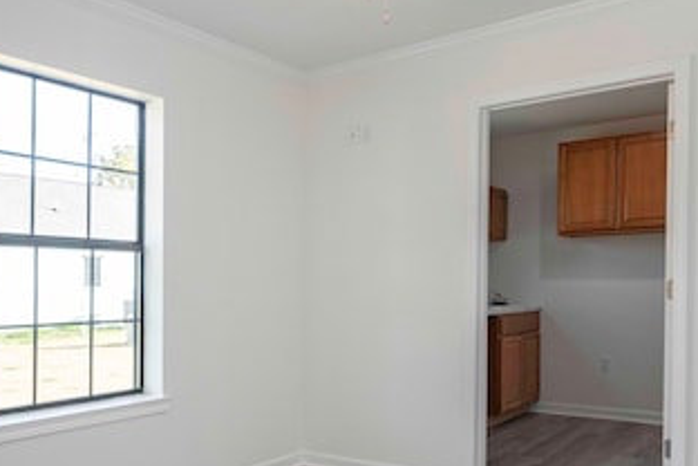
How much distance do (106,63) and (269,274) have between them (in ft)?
5.00

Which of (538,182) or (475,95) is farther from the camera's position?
(538,182)

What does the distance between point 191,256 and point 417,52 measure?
5.79ft

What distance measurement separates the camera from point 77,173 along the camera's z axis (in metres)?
3.27

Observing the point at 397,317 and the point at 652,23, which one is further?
the point at 397,317

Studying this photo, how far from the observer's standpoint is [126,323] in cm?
342

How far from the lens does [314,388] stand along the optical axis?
433cm

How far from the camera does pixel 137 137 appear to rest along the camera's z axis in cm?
358

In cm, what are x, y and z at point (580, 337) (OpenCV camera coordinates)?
(208, 96, 615)

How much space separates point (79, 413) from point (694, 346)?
284 cm

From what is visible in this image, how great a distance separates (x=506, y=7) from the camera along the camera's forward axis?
357 centimetres

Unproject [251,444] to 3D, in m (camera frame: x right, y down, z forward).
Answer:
(-0.59, 1.27, 3.93)

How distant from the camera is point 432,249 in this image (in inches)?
156

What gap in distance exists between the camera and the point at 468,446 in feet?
12.2

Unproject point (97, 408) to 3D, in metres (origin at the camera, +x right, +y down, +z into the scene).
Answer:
(-1.20, 0.84, 3.11)

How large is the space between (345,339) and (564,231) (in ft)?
8.82

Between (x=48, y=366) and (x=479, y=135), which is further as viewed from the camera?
(x=479, y=135)

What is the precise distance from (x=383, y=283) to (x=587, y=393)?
2.94m

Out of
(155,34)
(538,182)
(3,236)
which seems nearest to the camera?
(3,236)

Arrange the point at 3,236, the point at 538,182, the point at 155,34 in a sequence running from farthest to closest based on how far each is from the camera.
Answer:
1. the point at 538,182
2. the point at 155,34
3. the point at 3,236

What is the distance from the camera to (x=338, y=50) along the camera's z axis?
4133 mm

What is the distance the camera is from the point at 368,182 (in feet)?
13.9

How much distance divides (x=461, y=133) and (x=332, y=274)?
1.18 metres
